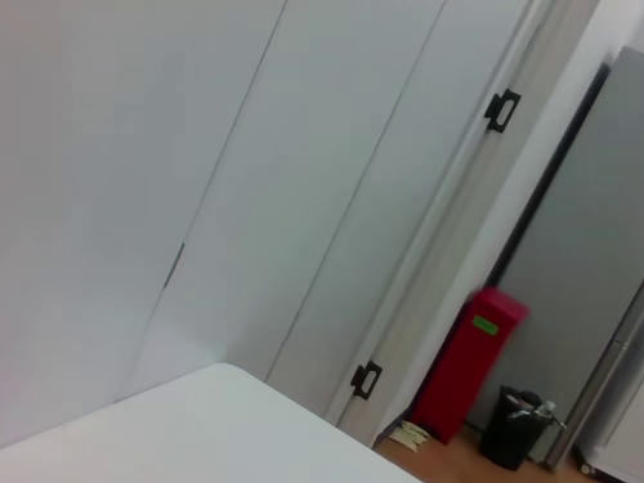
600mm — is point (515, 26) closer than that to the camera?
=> No
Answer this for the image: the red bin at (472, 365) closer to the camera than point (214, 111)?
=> No
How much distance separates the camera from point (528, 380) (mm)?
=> 3308mm
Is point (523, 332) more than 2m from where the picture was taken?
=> Yes
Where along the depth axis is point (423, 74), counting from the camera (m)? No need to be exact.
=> 1.01m
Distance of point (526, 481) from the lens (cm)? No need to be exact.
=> 308cm
